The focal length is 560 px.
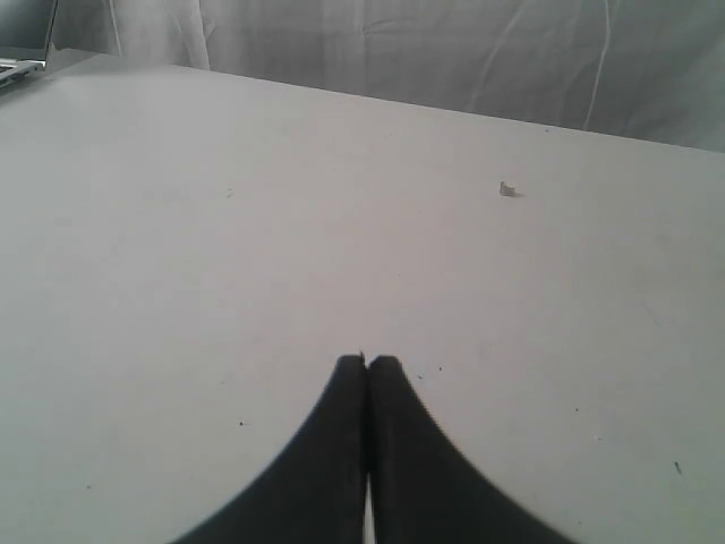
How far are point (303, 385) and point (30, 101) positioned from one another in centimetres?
51.5

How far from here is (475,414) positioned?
11.70 inches

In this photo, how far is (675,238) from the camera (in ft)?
1.49

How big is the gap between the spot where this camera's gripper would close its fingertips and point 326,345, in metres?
0.21

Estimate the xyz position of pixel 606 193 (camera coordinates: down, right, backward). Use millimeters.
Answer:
(-49, 224, -510)

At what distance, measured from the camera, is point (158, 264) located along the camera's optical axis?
387mm

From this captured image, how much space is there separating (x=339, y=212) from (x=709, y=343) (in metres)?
0.27

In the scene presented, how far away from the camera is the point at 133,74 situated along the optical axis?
722mm

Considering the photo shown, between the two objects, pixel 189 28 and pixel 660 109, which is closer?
pixel 660 109

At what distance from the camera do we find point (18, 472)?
253 mm

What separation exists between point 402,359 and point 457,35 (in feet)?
1.55

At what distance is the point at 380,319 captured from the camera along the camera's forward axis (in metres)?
0.35

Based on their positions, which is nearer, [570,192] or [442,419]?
[442,419]

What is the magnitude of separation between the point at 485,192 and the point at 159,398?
0.33m

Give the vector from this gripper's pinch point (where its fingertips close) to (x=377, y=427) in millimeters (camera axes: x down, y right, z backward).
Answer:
(-3, 1, 31)

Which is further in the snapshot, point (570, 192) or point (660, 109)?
point (660, 109)

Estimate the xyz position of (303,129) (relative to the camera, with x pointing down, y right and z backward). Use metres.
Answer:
(-0.125, -0.062, -0.596)

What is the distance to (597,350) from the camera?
1.127ft

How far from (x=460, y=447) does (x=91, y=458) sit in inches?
6.92

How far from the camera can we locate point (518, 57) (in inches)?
26.10

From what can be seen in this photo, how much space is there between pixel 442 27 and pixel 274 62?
0.23 m

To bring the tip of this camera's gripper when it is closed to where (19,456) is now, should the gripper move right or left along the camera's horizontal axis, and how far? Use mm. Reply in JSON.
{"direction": "left", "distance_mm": 159}

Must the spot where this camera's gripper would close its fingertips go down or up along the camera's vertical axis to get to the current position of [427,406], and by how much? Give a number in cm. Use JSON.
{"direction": "down", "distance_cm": 5.3}

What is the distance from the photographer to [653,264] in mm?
423

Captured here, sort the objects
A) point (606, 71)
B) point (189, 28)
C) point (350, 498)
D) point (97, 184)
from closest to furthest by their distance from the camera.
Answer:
point (350, 498)
point (97, 184)
point (606, 71)
point (189, 28)

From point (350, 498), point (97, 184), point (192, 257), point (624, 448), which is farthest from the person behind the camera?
point (97, 184)

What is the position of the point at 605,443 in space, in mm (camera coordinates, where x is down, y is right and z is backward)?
(101, 125, -288)
